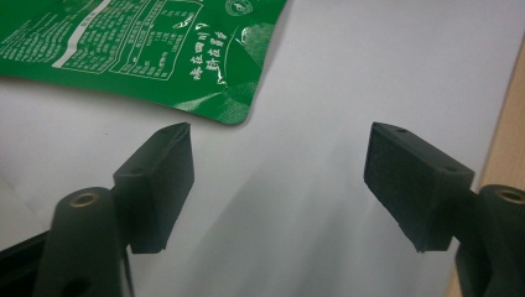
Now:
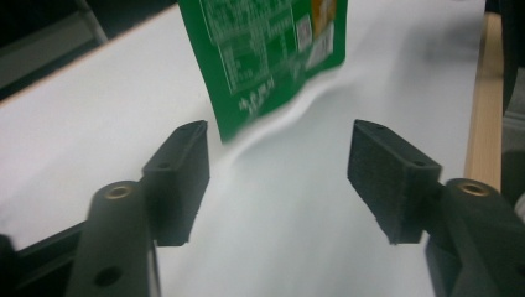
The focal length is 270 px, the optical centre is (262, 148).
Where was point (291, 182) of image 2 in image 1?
[295, 65]
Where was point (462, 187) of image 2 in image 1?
on the gripper
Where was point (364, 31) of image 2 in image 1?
out of view
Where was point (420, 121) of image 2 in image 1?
[465, 12]
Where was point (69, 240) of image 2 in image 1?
on the gripper
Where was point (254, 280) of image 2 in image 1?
[238, 165]
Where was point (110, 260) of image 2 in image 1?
on the gripper
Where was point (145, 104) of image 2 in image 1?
out of view
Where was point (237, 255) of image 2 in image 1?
[218, 137]
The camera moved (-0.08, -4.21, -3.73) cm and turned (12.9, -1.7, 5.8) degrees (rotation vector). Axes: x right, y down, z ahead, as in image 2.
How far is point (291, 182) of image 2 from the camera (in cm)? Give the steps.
Match in image 1: (295, 65)
Lens distortion: small
With the camera's turn undone = (295, 65) rotated by (-12.9, 1.7, -5.8) degrees = (296, 125)
Shift in y = 125 − 182 = -57 px
Pixels from centre = 125 − 148 = -23 px
Depth = (focal length × move down − pixels from centre × move ahead) / shift = (270 × (-4.21) − (-23) × (-3.73)) / (-57) = (-1136.7 − 85.79) / (-57) = -1222.49 / (-57) = 21.4 cm
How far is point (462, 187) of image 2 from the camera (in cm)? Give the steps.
Match in image 1: it moves with the camera, so can't triangulate
Estimated depth ≈ 7.3 cm
